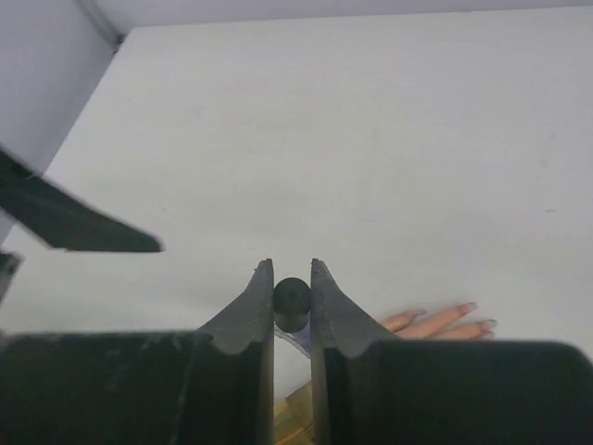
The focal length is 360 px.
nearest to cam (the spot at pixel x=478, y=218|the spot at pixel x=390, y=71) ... the spot at pixel x=478, y=218
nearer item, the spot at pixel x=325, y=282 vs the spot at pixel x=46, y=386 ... the spot at pixel x=46, y=386
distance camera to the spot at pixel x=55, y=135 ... 30.0 inches
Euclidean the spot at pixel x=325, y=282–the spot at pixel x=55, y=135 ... 33.9 inches
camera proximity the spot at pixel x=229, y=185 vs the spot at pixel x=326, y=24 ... the spot at pixel x=229, y=185
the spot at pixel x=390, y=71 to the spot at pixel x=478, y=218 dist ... 11.1 inches
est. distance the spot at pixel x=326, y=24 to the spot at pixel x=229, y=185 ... 14.3 inches
